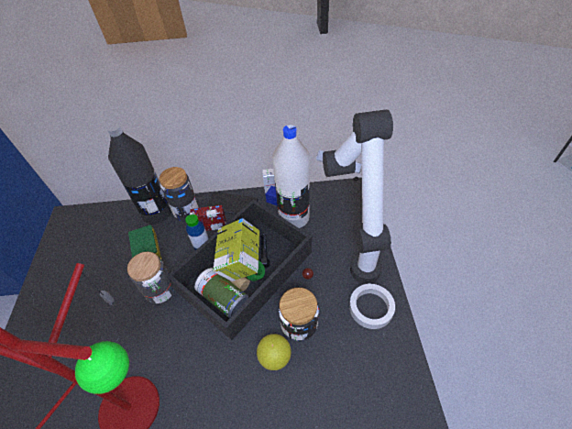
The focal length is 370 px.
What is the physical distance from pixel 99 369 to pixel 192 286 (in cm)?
52.0

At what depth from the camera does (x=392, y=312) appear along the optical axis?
83.4 cm

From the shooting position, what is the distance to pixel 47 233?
41.49 inches

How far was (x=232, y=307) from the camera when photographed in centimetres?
81.8

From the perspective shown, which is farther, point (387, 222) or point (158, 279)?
point (387, 222)

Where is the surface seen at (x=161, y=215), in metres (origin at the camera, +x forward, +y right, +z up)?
(1.045, -0.354, -0.004)

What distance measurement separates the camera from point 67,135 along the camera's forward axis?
8.229 feet

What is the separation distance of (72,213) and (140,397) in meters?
0.613

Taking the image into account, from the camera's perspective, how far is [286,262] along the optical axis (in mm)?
869

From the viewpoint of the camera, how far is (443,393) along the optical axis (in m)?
1.405

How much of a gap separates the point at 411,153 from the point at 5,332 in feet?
7.128

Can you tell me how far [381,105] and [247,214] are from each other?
1.895m

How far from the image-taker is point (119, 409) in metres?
0.744

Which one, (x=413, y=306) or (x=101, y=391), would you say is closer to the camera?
(x=101, y=391)

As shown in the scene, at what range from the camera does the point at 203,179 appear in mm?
2184

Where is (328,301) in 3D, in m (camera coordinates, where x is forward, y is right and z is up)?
(0.884, 0.103, -0.209)

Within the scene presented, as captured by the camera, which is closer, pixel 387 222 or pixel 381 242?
pixel 381 242
